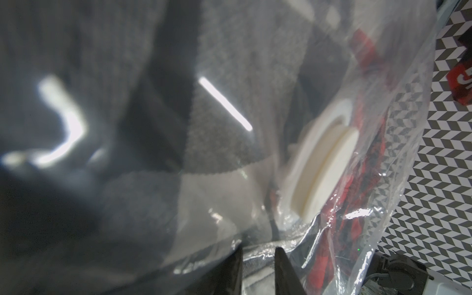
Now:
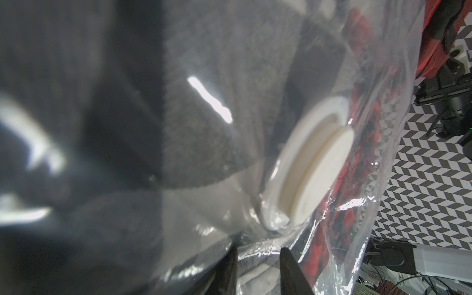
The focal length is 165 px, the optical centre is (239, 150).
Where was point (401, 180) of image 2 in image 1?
[409, 195]
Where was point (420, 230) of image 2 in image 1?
[432, 249]
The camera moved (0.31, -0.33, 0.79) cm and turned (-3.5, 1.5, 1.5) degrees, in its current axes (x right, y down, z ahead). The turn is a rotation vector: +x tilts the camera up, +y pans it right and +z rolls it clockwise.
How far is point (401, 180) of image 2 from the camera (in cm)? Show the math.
Same point in image 1: (409, 195)
Lens distortion: small
With the camera's turn undone = (409, 195) rotated by (3.5, -1.5, -1.5) degrees = (399, 179)
Parallax in x = 399 - 401 = -2 px, too small to triangulate
Depth: about 59.1 cm
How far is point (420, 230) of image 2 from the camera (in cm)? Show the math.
Same point in image 1: (432, 249)
Lens distortion: small, but non-square pixels can throw off triangulation
Depth: about 60.4 cm
